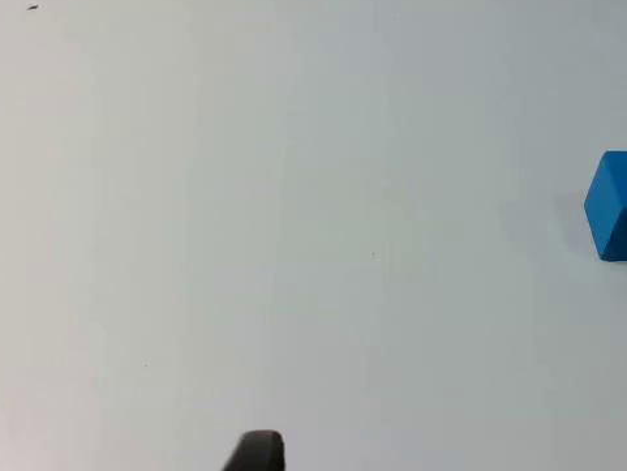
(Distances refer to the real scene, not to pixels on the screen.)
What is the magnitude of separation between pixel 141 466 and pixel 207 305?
0.360ft

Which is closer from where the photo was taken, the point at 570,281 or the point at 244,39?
the point at 570,281

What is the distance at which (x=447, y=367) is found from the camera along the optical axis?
0.464 metres

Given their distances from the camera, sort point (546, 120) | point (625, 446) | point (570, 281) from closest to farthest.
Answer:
point (625, 446) < point (570, 281) < point (546, 120)

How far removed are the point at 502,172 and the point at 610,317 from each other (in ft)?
0.450

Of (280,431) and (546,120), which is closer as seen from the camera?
(280,431)

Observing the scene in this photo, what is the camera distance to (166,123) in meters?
0.619

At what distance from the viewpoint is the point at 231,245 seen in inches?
20.94

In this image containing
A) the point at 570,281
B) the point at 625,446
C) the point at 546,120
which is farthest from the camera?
the point at 546,120

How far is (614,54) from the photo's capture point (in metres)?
0.667

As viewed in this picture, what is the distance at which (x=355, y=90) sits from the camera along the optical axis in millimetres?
642

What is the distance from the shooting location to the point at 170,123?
2.031 ft

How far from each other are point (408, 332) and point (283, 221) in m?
0.123

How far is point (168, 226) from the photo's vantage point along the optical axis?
54.5cm

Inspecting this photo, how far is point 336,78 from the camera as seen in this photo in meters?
0.653

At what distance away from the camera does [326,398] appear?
45.2 centimetres

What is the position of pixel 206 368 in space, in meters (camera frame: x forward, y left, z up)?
(0.467, 0.063, -0.078)

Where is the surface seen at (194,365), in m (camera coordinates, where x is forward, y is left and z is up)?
(0.469, 0.070, -0.077)

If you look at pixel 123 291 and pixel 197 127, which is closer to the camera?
pixel 123 291

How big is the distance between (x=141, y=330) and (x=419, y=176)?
22.4 centimetres

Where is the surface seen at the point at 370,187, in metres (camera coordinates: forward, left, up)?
(0.567, -0.041, 0.034)

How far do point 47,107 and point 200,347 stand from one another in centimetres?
26.9

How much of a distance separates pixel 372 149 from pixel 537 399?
229mm
